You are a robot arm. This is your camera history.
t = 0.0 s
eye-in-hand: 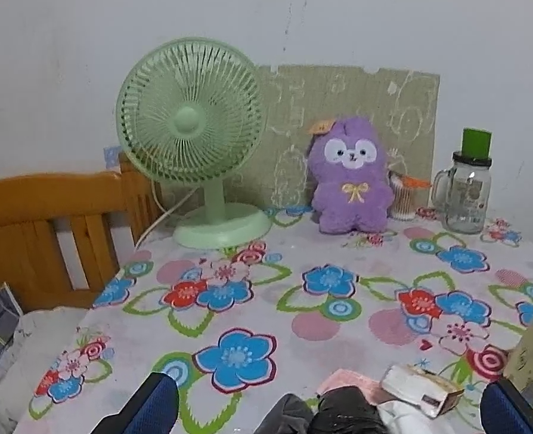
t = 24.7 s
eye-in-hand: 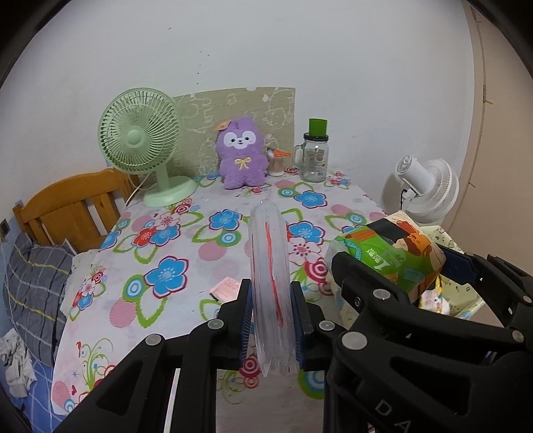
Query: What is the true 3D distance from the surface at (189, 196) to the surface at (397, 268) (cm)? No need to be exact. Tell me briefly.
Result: Roughly 54 centimetres in a straight line.
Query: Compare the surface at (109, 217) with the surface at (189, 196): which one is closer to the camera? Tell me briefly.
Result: The surface at (189, 196) is closest.
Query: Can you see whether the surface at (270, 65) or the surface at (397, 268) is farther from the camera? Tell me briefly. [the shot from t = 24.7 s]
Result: Looks like the surface at (270, 65).
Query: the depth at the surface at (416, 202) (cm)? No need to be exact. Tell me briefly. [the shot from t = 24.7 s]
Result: It's about 65 centimetres away.
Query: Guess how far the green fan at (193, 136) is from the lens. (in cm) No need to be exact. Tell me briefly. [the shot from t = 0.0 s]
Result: 48 centimetres or so.
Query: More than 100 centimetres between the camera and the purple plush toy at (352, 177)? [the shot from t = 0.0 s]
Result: no
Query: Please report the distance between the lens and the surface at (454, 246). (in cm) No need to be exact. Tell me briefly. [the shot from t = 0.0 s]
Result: Roughly 54 centimetres.
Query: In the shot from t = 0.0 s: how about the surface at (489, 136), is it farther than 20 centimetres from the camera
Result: yes
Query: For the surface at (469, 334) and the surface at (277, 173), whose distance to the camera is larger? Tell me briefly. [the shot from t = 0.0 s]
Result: The surface at (277, 173) lies farther out.
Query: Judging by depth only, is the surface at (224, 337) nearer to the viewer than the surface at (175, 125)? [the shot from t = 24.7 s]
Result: yes
